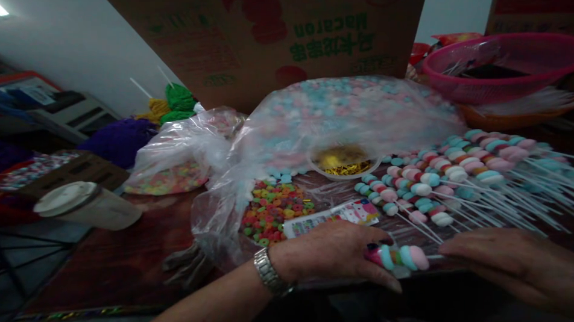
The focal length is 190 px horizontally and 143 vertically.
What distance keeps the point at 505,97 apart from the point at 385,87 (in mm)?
277

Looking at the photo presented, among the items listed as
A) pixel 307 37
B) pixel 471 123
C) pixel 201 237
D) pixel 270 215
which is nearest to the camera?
pixel 201 237

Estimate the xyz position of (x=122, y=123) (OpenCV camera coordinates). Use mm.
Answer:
(-1465, -459, 1921)

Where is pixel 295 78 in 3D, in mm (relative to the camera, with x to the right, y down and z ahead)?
(29, -344, 587)

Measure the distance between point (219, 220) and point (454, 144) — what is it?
1.451 ft

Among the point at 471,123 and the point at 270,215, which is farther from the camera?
the point at 471,123

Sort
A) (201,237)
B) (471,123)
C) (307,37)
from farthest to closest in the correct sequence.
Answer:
(307,37)
(471,123)
(201,237)

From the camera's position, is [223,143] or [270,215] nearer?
[270,215]

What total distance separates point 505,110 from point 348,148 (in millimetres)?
399

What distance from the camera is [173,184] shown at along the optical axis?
537 millimetres

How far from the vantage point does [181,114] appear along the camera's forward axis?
1.855 m

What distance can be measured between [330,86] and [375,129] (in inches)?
8.01

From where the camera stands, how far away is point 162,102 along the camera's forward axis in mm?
1888

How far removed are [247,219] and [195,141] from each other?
259 mm

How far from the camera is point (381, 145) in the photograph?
1.494 ft

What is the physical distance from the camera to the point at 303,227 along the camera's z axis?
0.339m

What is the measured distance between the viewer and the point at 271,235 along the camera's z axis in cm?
36.4

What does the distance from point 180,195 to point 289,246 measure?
41.9 centimetres

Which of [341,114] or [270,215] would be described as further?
[341,114]

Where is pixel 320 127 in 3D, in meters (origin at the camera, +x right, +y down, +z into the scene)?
(0.088, -0.119, 0.496)

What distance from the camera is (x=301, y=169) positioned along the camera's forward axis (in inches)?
19.04

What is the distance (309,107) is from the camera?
510 mm

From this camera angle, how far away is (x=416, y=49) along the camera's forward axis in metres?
0.887
